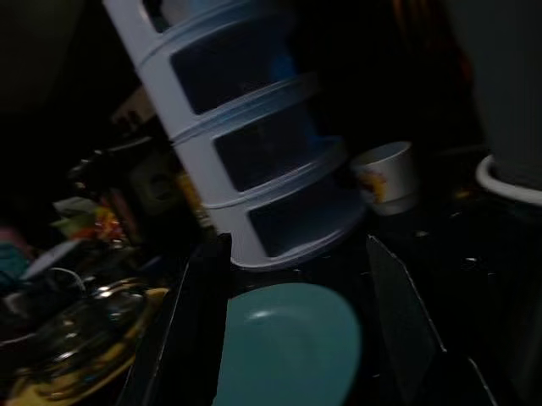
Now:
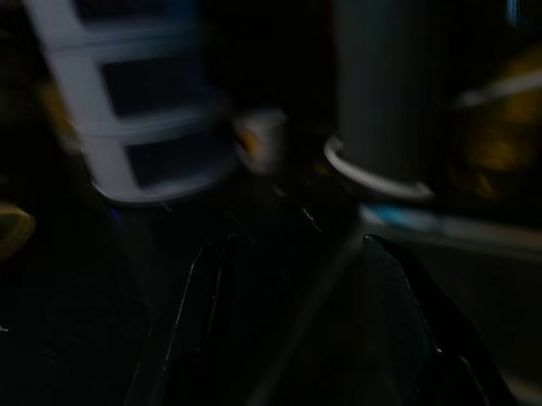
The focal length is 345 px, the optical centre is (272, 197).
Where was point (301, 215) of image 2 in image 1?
[457, 257]
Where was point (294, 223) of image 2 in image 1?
[450, 270]
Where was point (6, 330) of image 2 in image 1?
out of view
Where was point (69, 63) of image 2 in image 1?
[189, 146]
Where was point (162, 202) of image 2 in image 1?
[290, 263]
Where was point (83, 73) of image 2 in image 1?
[201, 151]
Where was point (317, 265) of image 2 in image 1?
[501, 325]
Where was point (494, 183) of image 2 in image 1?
out of view
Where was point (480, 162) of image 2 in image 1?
out of view
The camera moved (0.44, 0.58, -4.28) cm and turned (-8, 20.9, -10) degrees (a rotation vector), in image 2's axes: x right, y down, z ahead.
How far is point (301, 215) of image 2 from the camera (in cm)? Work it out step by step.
Same point in image 1: (457, 257)
Lens distortion: small
Without the rotation = (457, 257) rotated by (8, -20.9, 10) degrees = (308, 221)
Disparity in x = 308 - 301 = 7 px, too small to triangulate
Depth by eye ≈ 40.8 cm
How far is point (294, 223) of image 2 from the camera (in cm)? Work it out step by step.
Same point in image 1: (450, 270)
Lens distortion: small
Without the rotation = (450, 270) rotated by (8, -20.9, 10) degrees = (300, 232)
Disparity in y = 232 - 223 = 9 px, too small to triangulate
Depth by eye ≈ 39.5 cm
